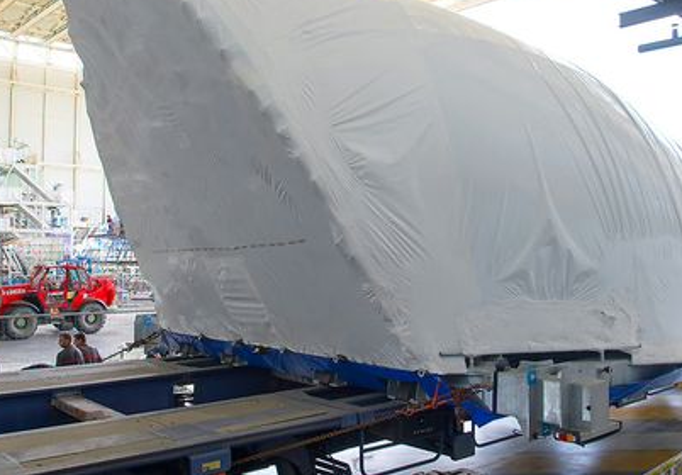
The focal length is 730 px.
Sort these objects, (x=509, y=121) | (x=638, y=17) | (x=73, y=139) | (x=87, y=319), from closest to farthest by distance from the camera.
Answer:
(x=509, y=121), (x=638, y=17), (x=87, y=319), (x=73, y=139)

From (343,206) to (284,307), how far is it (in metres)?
1.20

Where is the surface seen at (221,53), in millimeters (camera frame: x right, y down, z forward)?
(-712, -1098, 4353)

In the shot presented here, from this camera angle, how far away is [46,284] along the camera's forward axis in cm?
2285

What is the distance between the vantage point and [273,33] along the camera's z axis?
182 inches

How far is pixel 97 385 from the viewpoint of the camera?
18.0 feet

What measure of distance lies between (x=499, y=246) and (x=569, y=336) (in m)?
0.90

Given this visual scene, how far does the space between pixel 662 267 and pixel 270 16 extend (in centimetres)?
384

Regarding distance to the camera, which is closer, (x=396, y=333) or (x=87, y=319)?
(x=396, y=333)

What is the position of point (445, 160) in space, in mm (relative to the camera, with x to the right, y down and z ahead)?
(706, -522, 4915)

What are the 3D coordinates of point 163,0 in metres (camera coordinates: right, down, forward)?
(-1.11, -1.49, 4.59)

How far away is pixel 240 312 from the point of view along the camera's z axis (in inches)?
227

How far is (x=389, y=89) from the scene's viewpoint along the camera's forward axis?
16.0ft

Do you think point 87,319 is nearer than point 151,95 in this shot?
No

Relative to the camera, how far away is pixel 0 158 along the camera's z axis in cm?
3734

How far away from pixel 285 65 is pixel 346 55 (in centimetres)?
51

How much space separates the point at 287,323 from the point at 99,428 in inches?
59.5

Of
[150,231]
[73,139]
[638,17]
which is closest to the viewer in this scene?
[150,231]

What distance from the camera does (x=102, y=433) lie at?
14.0 feet

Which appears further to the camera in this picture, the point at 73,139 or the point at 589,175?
the point at 73,139

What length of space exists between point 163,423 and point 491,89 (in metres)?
3.29

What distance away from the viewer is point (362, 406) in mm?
4858

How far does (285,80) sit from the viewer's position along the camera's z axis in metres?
4.46
